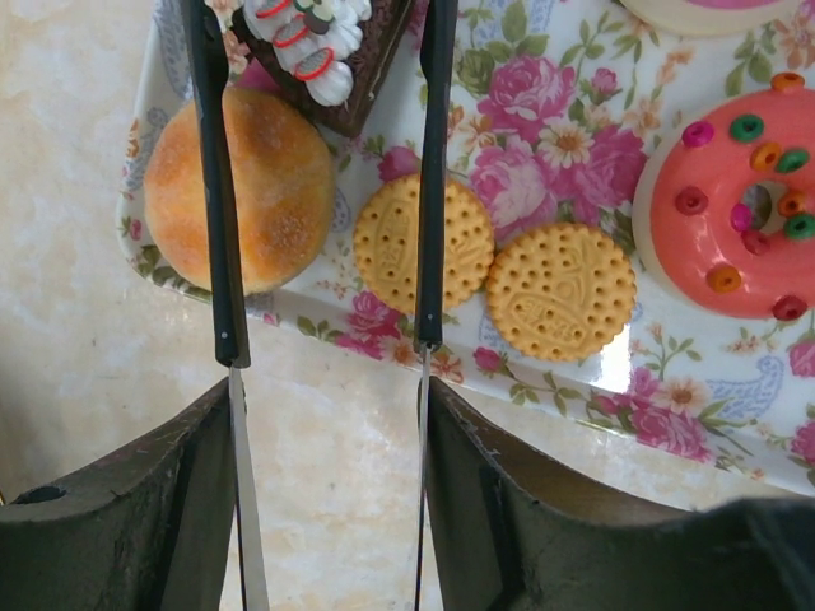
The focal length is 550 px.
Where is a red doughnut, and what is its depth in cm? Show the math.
Position in the image: (797, 139)
Edge pixels: (759, 92), (759, 317)
Size in the image = 317 − 92 = 225 px
True size ≈ 6.4 cm
Distance = focal length × true size / size in the image = 550 × 6.4 / 225 = 15.6 cm
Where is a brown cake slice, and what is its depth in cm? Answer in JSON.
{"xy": [344, 117], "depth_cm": 17.0}
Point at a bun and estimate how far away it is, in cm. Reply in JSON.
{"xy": [280, 155], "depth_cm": 16.7}
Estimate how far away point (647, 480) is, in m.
0.205
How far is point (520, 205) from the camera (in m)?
0.190
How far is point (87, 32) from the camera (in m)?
0.208
